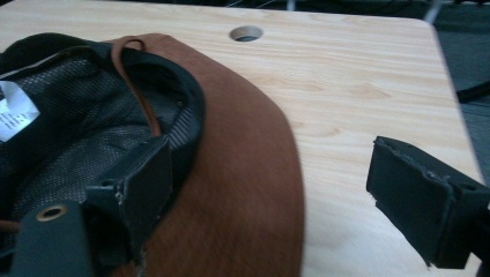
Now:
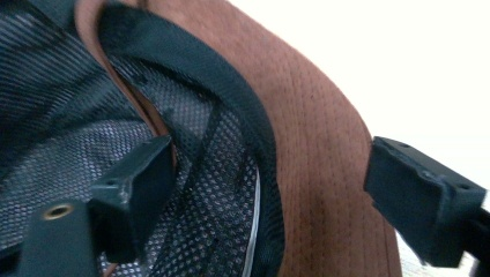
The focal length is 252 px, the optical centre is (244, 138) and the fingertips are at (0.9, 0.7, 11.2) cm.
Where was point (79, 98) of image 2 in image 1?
[103, 110]
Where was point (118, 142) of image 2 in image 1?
[126, 139]
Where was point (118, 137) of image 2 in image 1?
[126, 136]
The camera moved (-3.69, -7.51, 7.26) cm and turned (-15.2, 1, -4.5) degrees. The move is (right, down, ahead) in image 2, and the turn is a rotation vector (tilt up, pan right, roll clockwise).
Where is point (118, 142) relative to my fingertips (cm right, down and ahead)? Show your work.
Same point in image 1: (126, 139)
Lens distortion: small
Without the rotation = (126, 139) rotated by (15.2, -1, 4.5) degrees = (119, 60)
Shift in y = 60 - 142 = -82 px
Pixels from centre = 60 - 138 = -78 px
Depth = (focal length * move down - pixels from centre * move ahead) / shift = (252 * (-7.51) - (-78) * 7.26) / (-82) = (-1892.52 - (-566.28)) / (-82) = -1326.24 / (-82) = 16.2 cm
Right of the camera = (x - centre x) * depth / focal length = (118 - 244) * 16.2 / 252 = -8.1 cm
Down from the camera = (y - centre y) * depth / focal length = (142 - 138) * 16.2 / 252 = 0.3 cm
From the fingertips = (right, down, depth) - fingertips = (-8.1, 0.3, 16.2) - (0.9, 0.7, 11.2) = (-9.0, -0.4, 5.0) cm
Would closing now pinch that exact spot? no
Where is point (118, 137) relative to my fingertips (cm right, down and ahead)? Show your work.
Same point in image 1: (126, 136)
Lens distortion: small
Without the rotation = (126, 136) rotated by (15.2, -1, 4.5) degrees = (119, 57)
Shift in y = 57 - 137 = -80 px
Pixels from centre = 57 - 138 = -81 px
Depth = (focal length * move down - pixels from centre * move ahead) / shift = (252 * (-7.51) - (-81) * 7.26) / (-80) = (-1892.52 - (-588.06)) / (-80) = -1304.46 / (-80) = 16.3 cm
Right of the camera = (x - centre x) * depth / focal length = (118 - 244) * 16.3 / 252 = -8.2 cm
Down from the camera = (y - centre y) * depth / focal length = (137 - 138) * 16.3 / 252 = -0.1 cm
From the fingertips = (right, down, depth) - fingertips = (-8.2, -0.1, 16.3) - (0.9, 0.7, 11.2) = (-9.1, -0.8, 5.1) cm
Would closing now pinch that exact spot? no
